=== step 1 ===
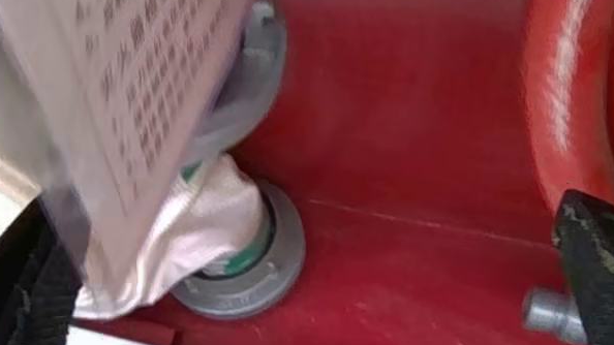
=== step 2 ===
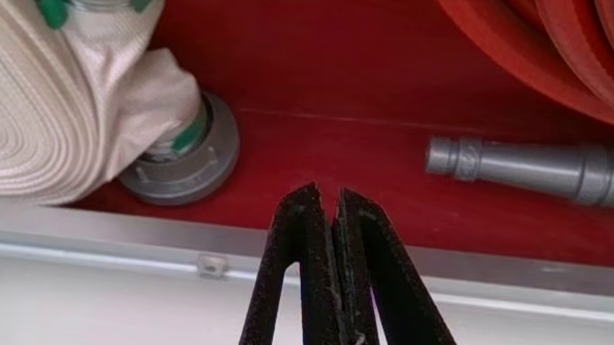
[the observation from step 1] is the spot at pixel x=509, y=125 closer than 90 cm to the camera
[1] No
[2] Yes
2

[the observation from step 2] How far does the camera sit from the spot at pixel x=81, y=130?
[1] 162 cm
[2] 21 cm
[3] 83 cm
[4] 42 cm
4

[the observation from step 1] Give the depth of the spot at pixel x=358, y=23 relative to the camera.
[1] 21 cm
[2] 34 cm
2

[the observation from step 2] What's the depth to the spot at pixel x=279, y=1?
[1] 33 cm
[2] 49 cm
2

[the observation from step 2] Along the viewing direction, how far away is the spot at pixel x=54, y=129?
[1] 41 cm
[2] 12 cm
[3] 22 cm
1

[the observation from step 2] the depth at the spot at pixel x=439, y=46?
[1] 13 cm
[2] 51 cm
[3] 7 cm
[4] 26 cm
2

